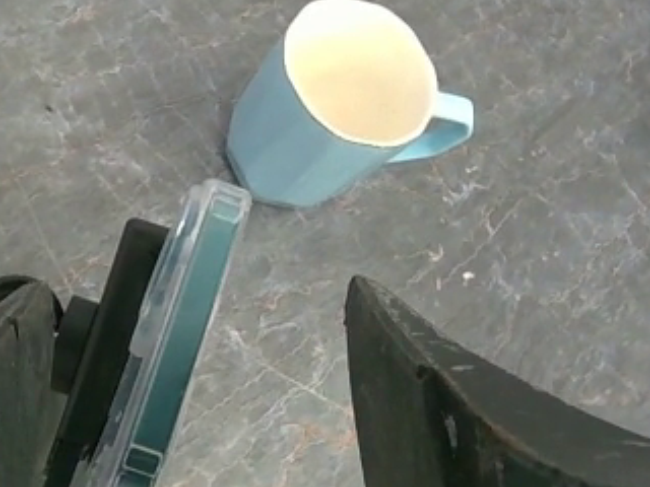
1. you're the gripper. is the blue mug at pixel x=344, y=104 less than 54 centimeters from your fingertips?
Yes
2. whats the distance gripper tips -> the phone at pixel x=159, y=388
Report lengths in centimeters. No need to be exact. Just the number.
2
